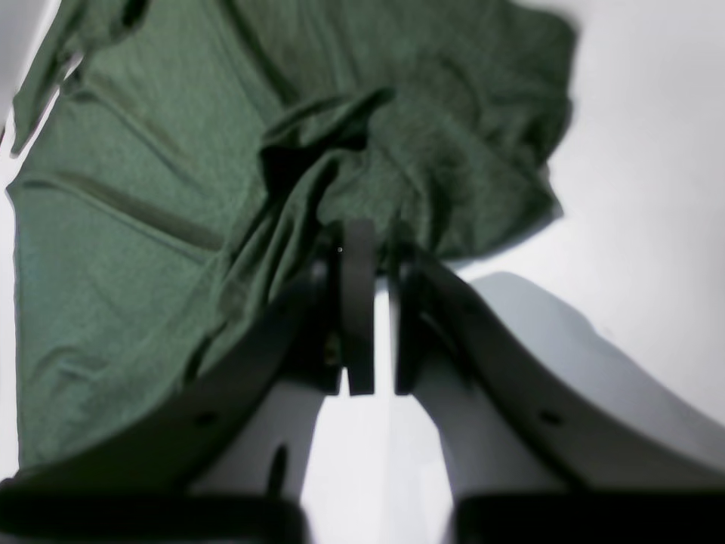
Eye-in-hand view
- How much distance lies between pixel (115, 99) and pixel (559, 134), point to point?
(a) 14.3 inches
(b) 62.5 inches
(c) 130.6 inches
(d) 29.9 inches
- a
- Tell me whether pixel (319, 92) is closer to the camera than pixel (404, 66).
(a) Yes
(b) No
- b
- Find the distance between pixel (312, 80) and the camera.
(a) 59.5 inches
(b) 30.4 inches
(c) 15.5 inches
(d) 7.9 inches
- d
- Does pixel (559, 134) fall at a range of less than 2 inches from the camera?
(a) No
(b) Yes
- a
